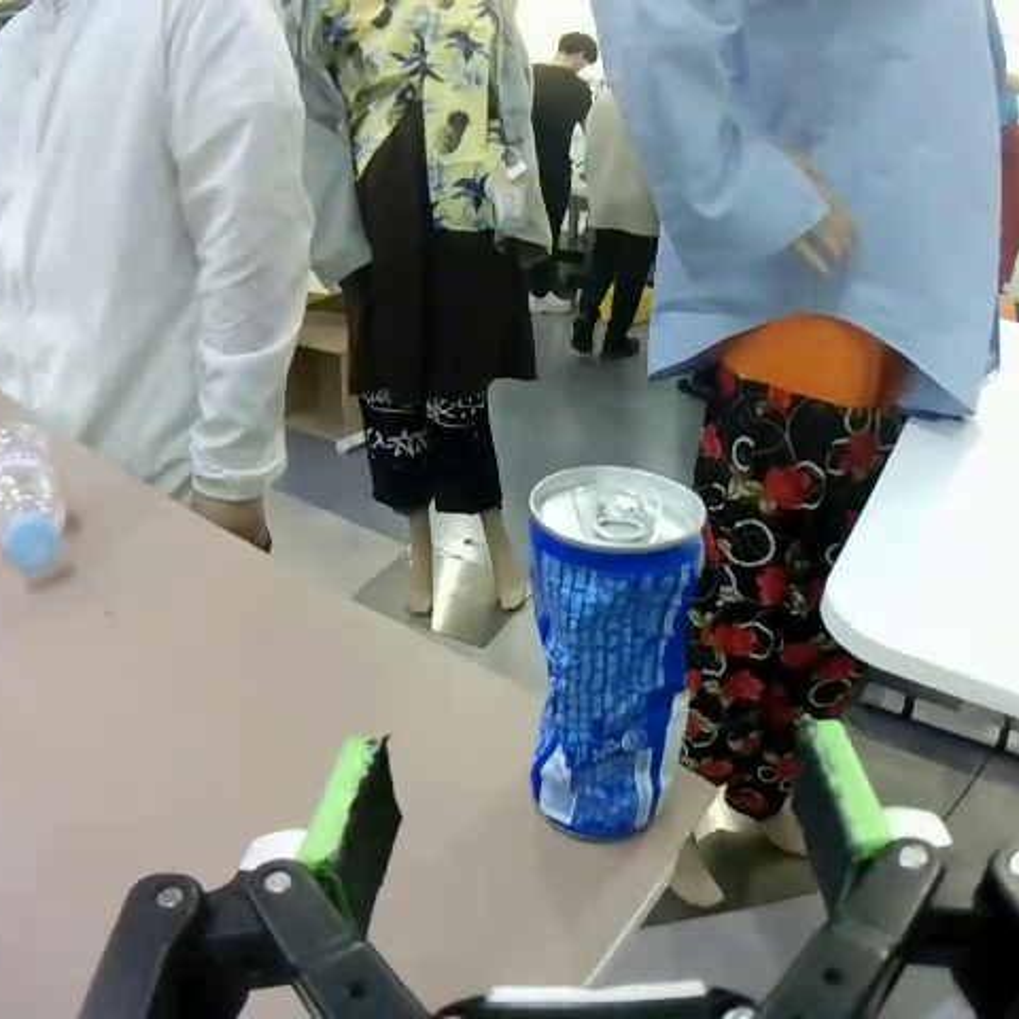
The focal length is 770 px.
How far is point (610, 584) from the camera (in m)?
0.206
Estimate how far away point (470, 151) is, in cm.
131.1
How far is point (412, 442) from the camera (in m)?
1.670
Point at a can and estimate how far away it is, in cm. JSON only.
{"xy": [614, 529], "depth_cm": 21.1}
